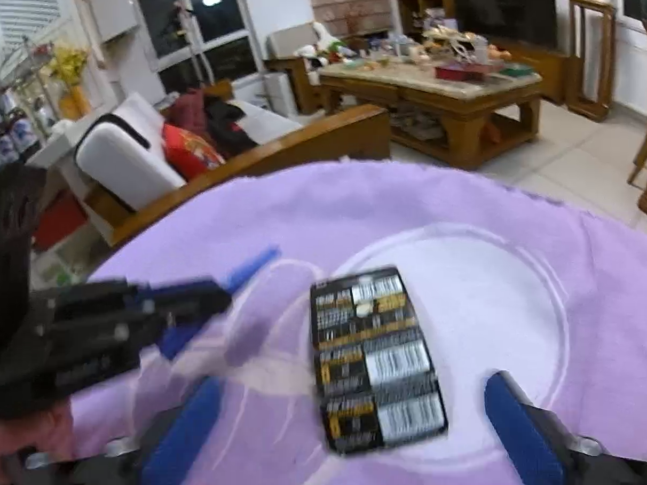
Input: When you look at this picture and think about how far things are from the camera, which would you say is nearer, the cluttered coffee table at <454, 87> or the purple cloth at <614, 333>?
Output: the purple cloth
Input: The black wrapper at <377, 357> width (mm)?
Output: 63 mm
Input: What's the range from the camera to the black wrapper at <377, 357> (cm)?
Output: 17.4 cm
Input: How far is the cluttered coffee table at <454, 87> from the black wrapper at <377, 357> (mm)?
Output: 1564 mm
